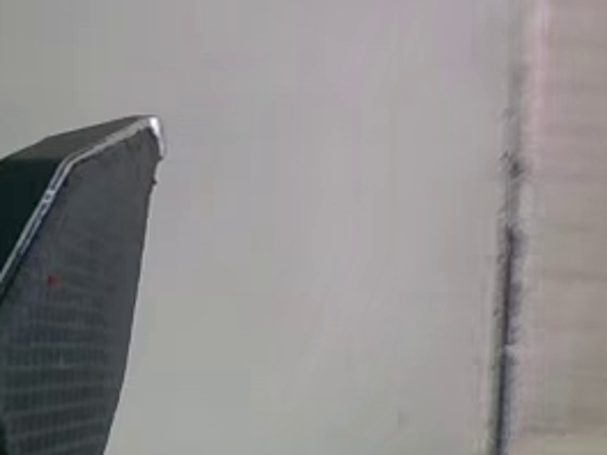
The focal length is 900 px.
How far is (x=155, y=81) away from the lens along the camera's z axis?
288mm

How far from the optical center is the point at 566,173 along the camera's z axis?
0.270 m

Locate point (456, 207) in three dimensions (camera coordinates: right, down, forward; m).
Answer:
(0.046, -0.006, 0.271)

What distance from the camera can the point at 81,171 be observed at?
3.15 inches

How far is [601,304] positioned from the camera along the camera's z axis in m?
0.261

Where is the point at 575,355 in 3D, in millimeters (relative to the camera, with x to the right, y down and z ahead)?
(78, 36, 259)

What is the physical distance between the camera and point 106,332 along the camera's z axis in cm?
8.8

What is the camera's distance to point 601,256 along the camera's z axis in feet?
0.866

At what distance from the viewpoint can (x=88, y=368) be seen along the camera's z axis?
0.083m

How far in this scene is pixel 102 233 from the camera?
0.085 meters

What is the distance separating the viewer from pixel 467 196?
27.1 centimetres

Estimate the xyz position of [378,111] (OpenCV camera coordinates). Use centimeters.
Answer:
(2.3, -3.7, 27.9)
